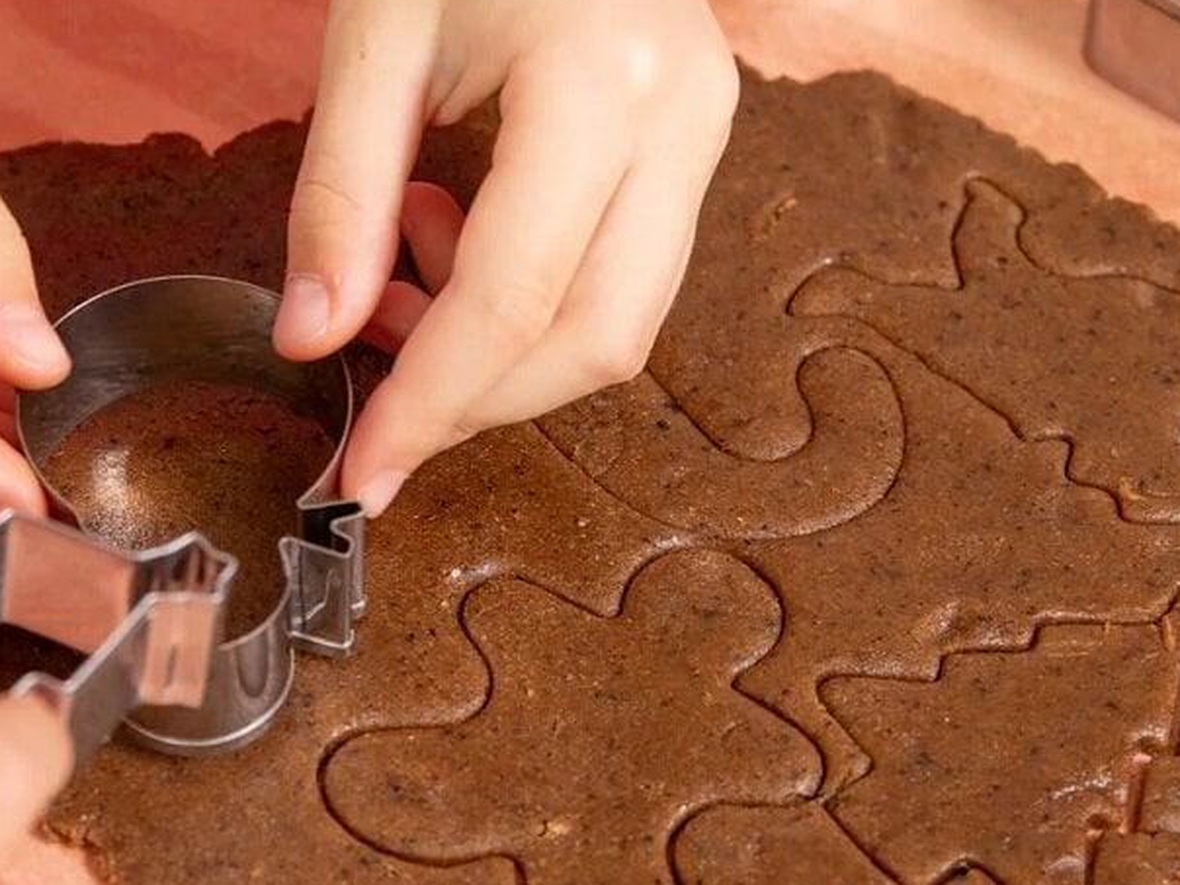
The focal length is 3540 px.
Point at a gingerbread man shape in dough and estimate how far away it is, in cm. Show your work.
Location: (590, 758)
Edge pixels: (417, 860), (776, 610)
Size in the image = sqrt((776 - 417)**2 + (860 - 610)**2) = 437 px
True size ~ 5.5 cm
Distance = focal length * true size / size in the image = 3540 * 5.5 / 437 = 44.6 cm
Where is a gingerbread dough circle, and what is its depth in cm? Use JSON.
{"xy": [776, 600], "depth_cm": 46.3}
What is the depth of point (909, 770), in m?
0.446
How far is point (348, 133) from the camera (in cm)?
45.0
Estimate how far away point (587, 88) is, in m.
0.448
